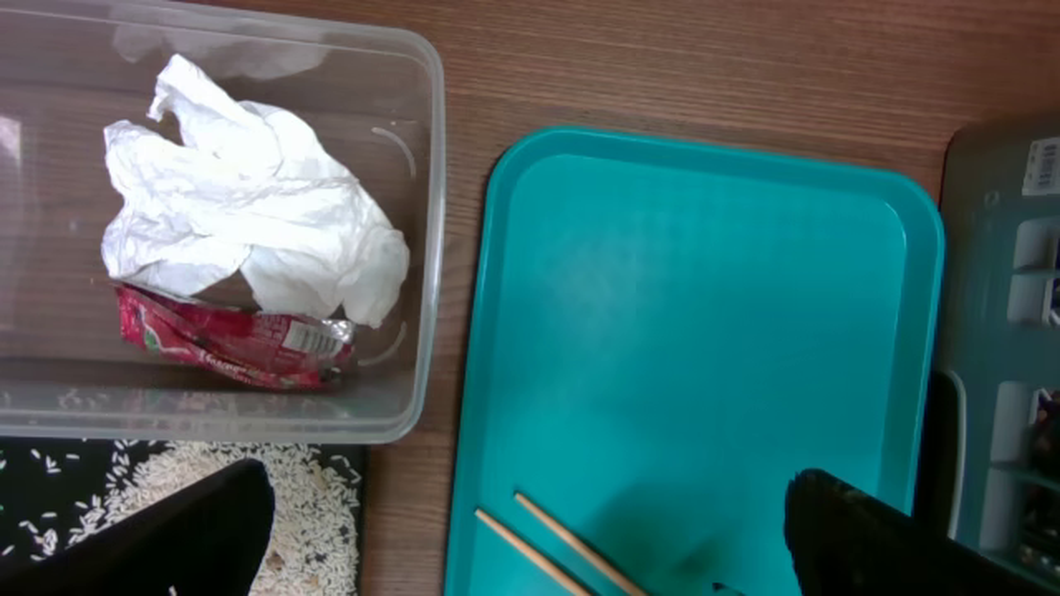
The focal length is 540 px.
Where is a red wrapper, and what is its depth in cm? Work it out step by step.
Position in the image: (274, 350)
Edges: (122, 323), (344, 362)
Apparent size = √((344 − 122)² + (362 − 323)²) = 225 px
Physical size ≈ 12.4 cm
Depth = focal length × physical size / apparent size = 540 × 12.4 / 225 = 29.8 cm
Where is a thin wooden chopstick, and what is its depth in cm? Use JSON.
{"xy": [542, 515], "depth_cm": 34.4}
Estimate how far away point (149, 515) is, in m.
0.070
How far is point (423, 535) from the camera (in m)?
0.341
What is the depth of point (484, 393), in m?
0.339
